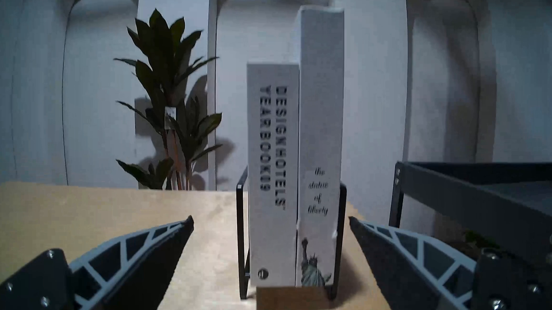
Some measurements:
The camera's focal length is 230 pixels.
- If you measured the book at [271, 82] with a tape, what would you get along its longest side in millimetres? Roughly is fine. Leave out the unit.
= 215
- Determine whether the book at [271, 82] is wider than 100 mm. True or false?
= false
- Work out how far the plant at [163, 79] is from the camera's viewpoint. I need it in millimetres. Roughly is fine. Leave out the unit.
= 1214
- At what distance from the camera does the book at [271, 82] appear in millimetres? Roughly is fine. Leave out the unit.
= 199
